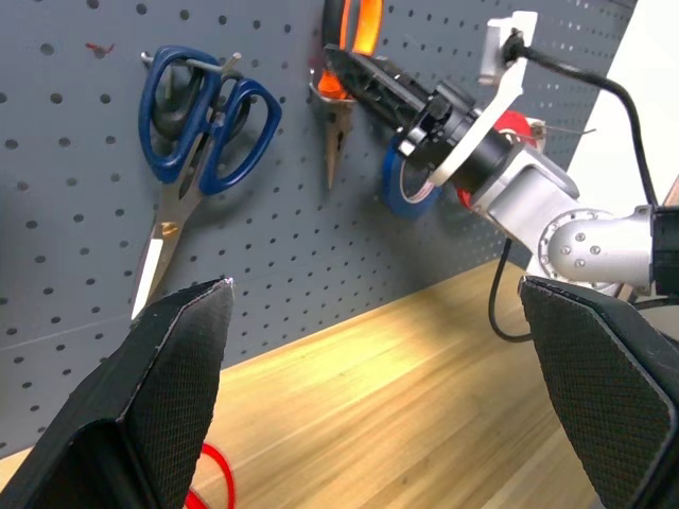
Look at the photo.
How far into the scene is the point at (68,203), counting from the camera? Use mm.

265mm

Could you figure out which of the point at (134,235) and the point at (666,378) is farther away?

the point at (134,235)

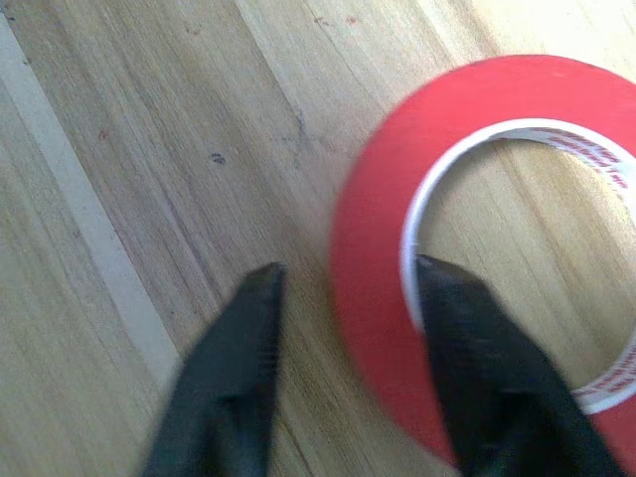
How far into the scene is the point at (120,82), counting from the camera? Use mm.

115mm

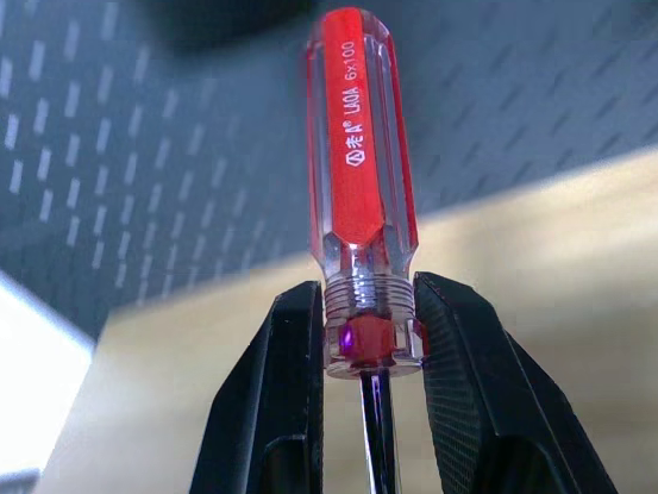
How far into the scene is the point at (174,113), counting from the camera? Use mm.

264mm

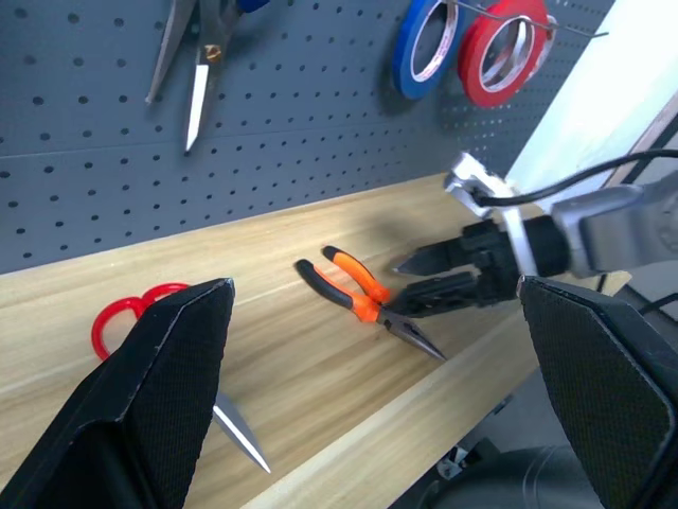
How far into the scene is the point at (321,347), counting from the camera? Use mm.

367mm

